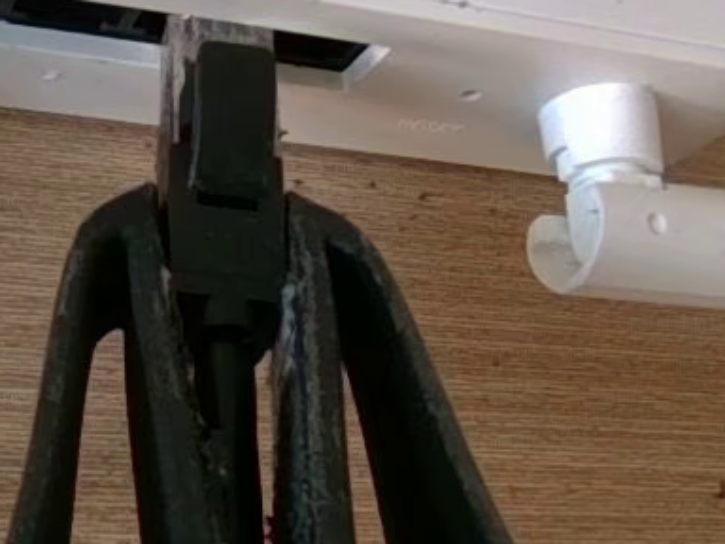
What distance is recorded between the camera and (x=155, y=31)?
0.499 feet

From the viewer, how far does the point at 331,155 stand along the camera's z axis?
0.595ft

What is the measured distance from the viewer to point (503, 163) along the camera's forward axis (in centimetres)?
19.0

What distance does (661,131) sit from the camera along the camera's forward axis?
0.189 meters

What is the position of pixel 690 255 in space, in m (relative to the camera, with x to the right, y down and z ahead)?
(0.041, -0.002, 0.168)

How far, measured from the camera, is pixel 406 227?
18.3 centimetres

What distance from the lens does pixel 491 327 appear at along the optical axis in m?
0.182

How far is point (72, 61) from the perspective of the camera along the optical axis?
149 mm

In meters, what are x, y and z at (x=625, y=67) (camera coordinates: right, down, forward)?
(0.033, -0.027, 0.168)

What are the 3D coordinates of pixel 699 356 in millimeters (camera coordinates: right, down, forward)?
(49, 12, 196)

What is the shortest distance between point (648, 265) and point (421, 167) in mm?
38

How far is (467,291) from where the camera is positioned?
18.2 cm

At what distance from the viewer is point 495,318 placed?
0.600ft
